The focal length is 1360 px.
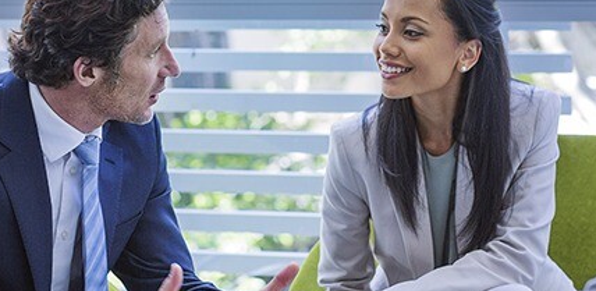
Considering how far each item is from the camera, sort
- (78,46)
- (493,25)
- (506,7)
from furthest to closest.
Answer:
(506,7) → (493,25) → (78,46)

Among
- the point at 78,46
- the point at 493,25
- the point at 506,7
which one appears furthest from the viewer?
the point at 506,7

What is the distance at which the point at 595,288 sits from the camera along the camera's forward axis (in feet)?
3.85

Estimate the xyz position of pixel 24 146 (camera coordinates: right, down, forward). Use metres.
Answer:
(-0.47, 0.00, 2.32)

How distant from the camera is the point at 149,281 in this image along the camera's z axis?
8.44ft

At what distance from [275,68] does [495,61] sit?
932 mm

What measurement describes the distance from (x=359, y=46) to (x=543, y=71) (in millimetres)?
490

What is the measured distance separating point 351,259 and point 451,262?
8.3 inches

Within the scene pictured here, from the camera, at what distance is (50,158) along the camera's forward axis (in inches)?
92.9

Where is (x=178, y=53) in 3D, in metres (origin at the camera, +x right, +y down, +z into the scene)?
(-0.32, -0.25, 3.67)

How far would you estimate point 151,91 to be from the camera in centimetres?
249

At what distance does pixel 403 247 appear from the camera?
9.07 feet

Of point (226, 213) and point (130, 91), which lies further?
point (226, 213)

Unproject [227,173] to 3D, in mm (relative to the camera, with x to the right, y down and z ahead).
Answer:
(-191, 76, 3686)

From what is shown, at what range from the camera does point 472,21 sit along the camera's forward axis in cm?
283

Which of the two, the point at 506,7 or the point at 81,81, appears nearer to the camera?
the point at 81,81

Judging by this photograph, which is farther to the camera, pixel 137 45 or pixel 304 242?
pixel 304 242

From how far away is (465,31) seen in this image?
111 inches

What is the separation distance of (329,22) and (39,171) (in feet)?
4.52

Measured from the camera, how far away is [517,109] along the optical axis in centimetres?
285

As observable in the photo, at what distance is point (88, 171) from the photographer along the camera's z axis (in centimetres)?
239

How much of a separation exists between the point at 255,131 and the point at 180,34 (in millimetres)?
332

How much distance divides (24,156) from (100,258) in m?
0.22
